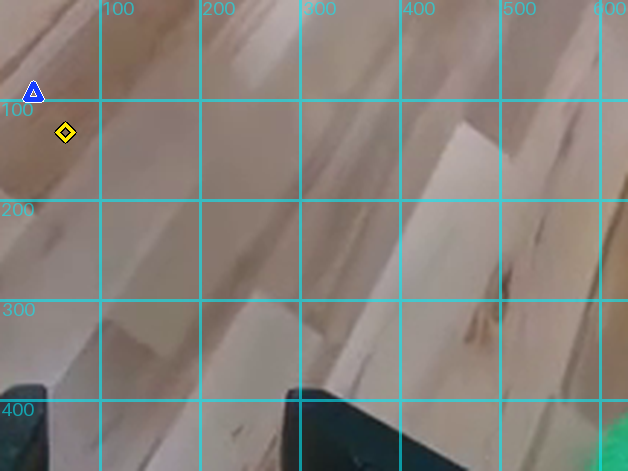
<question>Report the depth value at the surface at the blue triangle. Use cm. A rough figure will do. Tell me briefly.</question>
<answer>It's about 38 centimeters away.</answer>
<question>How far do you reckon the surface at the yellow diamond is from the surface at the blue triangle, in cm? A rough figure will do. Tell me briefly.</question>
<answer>It comes to 2 centimeters.</answer>
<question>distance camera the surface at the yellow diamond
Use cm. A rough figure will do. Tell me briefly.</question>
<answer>38 centimeters, roughly.</answer>
